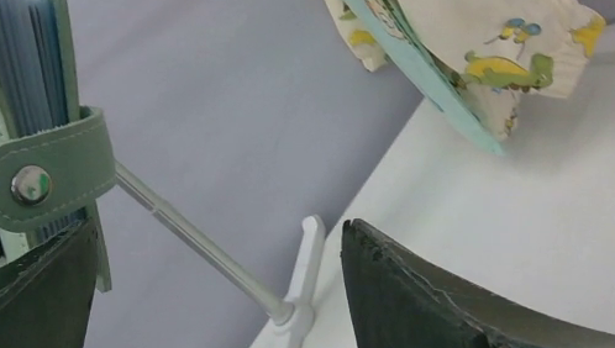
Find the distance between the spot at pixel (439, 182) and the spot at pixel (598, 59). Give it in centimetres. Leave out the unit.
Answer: 22.0
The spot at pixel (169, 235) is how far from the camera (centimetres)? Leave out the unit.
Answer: 75.7
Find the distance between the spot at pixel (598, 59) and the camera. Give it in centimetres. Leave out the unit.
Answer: 65.7
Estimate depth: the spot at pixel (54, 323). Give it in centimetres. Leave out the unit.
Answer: 10.3
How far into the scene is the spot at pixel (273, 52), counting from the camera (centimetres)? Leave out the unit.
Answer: 82.0
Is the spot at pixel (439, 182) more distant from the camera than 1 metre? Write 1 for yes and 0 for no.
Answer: 0
